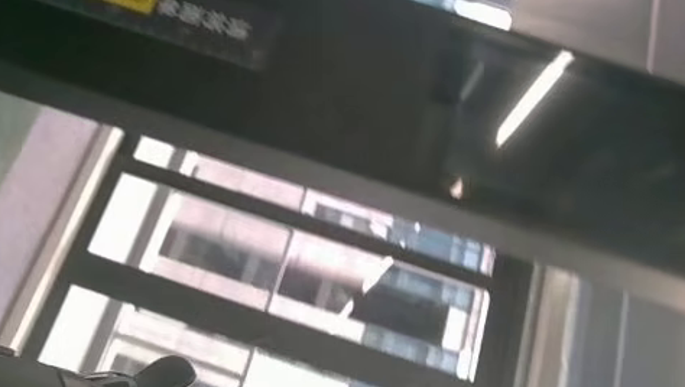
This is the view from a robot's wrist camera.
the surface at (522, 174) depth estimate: 38.7 centimetres
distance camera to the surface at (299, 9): 41.7 centimetres
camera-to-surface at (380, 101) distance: 39.6 centimetres
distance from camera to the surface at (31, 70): 37.2 centimetres
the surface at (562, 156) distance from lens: 39.6 centimetres
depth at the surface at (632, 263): 37.7 centimetres
